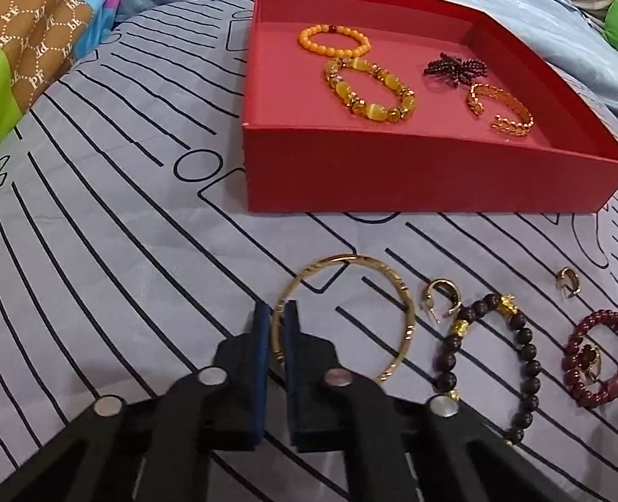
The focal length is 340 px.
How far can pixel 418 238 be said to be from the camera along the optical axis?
0.517ft

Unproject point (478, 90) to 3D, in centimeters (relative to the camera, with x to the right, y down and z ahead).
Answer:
(14.8, -13.2, 24.1)

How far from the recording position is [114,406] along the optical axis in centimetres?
6.3

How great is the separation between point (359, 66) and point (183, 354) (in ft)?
0.75

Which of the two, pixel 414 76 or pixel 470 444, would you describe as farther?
pixel 414 76

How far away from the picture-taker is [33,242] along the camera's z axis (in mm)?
130

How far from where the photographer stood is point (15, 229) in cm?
13.2

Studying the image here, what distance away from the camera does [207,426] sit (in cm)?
6.5

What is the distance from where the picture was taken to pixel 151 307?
12.6 centimetres

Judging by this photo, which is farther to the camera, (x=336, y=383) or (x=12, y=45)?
(x=12, y=45)

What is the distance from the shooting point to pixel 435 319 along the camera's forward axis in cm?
13.8

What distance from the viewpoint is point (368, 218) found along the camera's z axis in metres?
0.16

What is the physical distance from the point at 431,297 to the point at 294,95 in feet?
0.49

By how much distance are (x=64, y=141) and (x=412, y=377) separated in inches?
9.21

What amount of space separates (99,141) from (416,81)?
233 mm

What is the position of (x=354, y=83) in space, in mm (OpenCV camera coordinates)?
(35, -119, 222)

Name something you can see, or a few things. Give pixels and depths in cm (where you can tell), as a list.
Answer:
- thin gold bangle [409, 322]
- red box [387, 172]: 13.5 cm

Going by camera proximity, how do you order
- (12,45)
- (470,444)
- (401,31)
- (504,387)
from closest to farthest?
(470,444) < (504,387) < (12,45) < (401,31)
